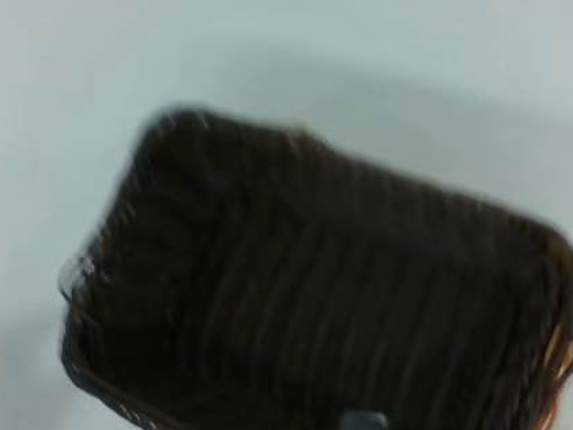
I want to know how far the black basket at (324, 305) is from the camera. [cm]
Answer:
61.0 cm
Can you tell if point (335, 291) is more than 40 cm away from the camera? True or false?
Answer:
true
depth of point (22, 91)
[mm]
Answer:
755 mm
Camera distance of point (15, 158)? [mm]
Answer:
741 mm
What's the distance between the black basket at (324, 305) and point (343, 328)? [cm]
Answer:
2.2 cm
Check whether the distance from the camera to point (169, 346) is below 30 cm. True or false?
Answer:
false
